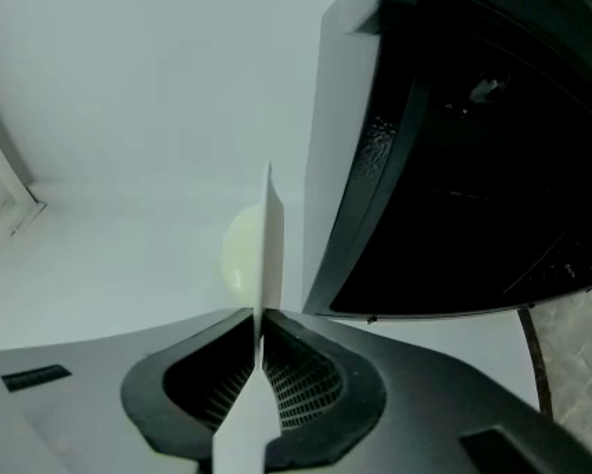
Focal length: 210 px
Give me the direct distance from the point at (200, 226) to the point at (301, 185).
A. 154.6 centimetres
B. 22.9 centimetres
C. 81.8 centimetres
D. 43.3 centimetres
D. 43.3 centimetres
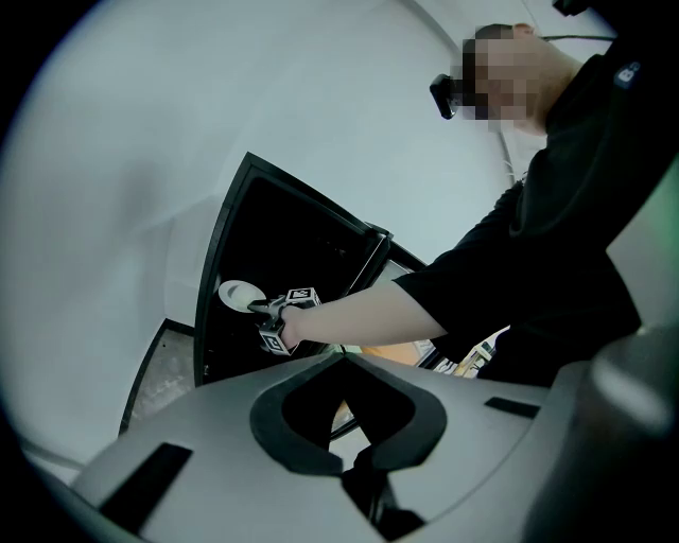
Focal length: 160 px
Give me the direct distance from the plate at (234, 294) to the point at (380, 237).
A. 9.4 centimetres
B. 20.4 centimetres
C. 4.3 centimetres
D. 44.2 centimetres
D. 44.2 centimetres
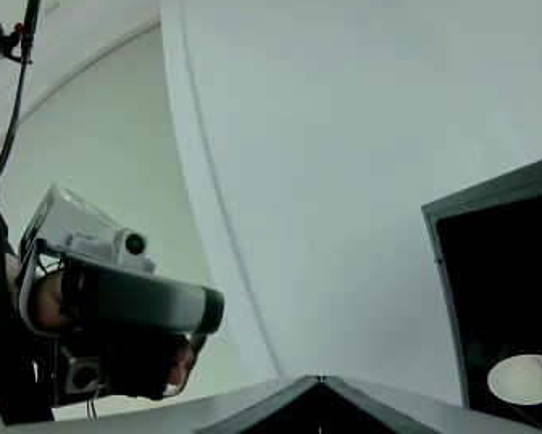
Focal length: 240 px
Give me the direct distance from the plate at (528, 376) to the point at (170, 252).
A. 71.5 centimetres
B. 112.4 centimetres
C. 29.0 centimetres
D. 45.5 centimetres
B. 112.4 centimetres
